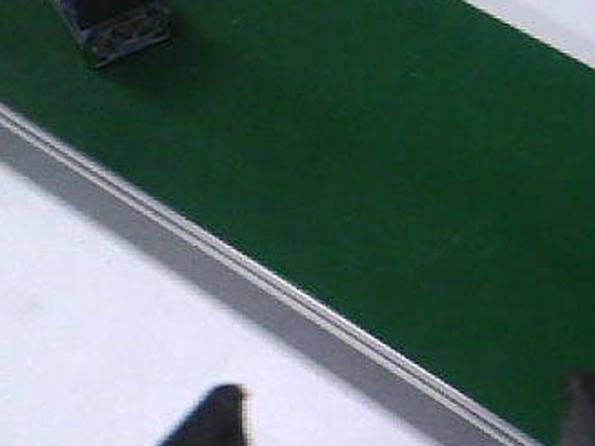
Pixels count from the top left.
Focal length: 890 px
What is the distance between the camera and the spot at [577, 372] in inches?
11.7
distance from camera to the spot at [435, 435] in inches?
14.1
Distance of the spot at [530, 113] from the lens in inches?
13.5
How much distance lies between the spot at [530, 113] and the spot at [435, 435], point to point in inches?
5.3
What's the camera's distance to the spot at [395, 392] in inches?
14.2
What's the camera depth reading for the spot at [403, 397] in inches?
14.2
